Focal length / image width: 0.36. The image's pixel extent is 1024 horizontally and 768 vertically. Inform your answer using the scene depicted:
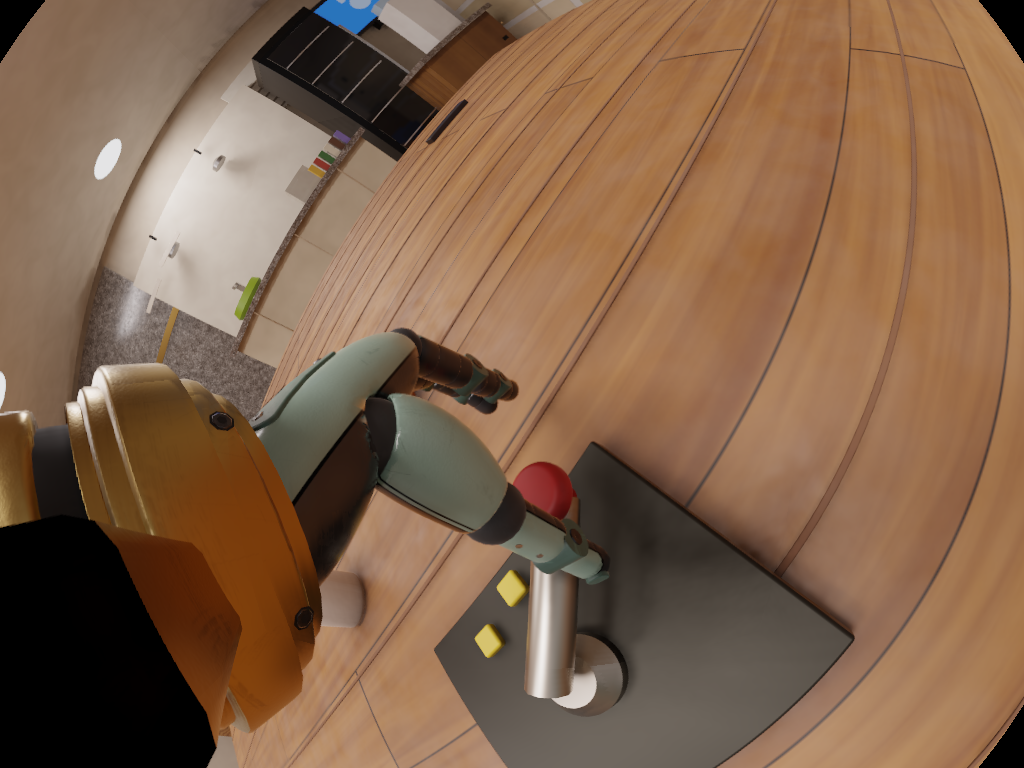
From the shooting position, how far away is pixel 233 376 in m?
3.824

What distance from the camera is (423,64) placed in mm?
2305

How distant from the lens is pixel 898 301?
9.6 cm

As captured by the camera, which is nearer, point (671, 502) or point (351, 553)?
point (671, 502)

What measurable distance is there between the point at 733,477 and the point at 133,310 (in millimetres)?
5516

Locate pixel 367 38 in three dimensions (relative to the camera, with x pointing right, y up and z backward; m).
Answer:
(-1.870, 4.470, -2.922)

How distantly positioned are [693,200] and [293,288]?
140.87 inches

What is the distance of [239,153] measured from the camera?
274.4 cm

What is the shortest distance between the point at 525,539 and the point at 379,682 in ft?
0.959

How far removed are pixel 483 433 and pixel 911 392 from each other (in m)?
0.261

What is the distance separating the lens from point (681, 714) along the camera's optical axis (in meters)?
0.094

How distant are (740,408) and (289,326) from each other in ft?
12.203

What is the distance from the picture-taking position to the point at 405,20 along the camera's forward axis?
208.4 centimetres

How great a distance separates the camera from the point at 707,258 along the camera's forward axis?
184mm

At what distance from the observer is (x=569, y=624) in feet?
0.390

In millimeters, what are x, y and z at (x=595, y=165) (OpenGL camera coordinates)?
(79, 206, -295)

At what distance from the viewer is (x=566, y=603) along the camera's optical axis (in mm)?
122

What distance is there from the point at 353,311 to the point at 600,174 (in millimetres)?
546

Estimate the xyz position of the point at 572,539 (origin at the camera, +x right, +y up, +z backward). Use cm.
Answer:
(1.9, -4.8, -10.4)

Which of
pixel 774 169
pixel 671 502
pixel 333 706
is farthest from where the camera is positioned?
pixel 333 706

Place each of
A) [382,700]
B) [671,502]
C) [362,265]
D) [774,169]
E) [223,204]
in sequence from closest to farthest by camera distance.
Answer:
[671,502]
[774,169]
[382,700]
[362,265]
[223,204]

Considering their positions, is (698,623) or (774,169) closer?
(698,623)

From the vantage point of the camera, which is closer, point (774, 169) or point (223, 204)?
point (774, 169)
